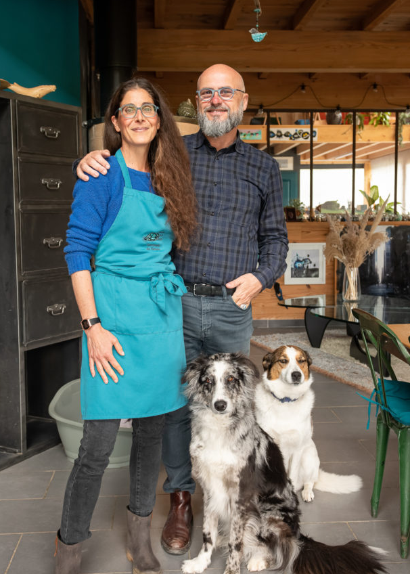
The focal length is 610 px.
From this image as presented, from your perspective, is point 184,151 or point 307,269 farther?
point 307,269

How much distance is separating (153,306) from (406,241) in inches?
251

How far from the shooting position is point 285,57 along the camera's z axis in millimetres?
6732

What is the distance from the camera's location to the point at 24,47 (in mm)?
4150

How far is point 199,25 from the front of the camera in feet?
22.1

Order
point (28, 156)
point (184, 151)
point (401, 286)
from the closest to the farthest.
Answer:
1. point (184, 151)
2. point (28, 156)
3. point (401, 286)

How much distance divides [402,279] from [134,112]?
6489 millimetres

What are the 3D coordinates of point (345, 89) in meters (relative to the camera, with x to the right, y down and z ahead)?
(1.96, -2.76, 8.62)

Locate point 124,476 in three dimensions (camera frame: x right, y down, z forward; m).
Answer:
(-0.41, 0.96, 3.08)

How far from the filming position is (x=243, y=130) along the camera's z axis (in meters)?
8.57

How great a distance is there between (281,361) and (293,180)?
21.1ft

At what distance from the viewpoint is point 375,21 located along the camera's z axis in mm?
6422

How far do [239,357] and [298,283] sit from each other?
576 centimetres

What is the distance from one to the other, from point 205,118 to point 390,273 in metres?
5.99

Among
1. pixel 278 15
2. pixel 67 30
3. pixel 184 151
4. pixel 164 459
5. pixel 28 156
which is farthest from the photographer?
pixel 278 15

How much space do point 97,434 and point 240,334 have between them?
73 cm

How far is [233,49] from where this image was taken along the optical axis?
21.9ft

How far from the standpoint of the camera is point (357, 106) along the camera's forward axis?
8.66 m

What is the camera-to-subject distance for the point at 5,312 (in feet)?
10.6

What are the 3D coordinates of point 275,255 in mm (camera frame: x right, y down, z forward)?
(277, -124, 2429)

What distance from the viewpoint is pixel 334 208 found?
8.65m

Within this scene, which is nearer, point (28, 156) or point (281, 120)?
point (28, 156)

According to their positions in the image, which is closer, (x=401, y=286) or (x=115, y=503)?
(x=115, y=503)
